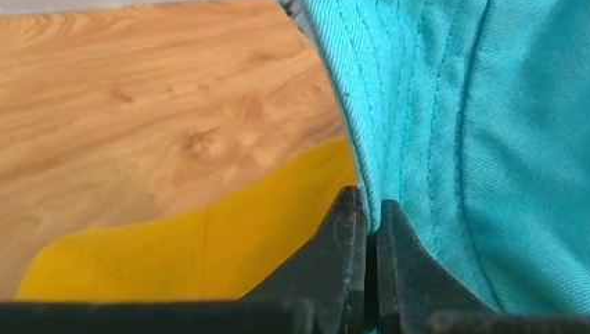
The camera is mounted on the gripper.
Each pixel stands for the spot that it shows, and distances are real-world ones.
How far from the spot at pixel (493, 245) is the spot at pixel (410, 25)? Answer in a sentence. The spot at pixel (410, 25) and the spot at pixel (493, 245) sit about 2.9 inches from each other.
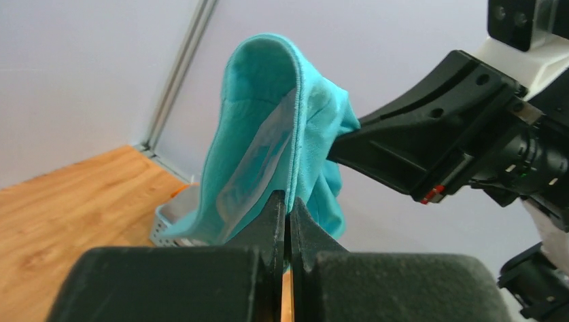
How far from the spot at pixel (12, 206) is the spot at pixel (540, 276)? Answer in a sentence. The spot at pixel (540, 276) and the spot at pixel (12, 206) sit about 33.4 inches from each other.
